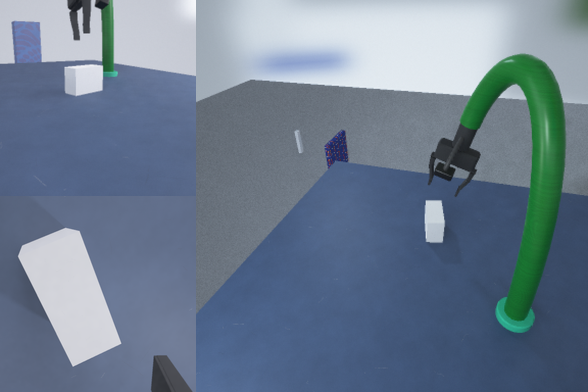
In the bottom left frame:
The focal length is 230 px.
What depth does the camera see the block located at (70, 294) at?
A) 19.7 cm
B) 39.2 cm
A) 19.7 cm
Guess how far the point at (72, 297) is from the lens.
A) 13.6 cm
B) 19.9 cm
B) 19.9 cm
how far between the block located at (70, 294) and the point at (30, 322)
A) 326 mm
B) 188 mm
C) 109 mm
C) 109 mm
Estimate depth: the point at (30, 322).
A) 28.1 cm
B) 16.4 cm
A) 28.1 cm
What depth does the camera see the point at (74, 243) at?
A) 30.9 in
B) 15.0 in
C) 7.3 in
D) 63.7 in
C) 7.3 in
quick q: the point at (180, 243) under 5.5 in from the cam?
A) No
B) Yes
A) No
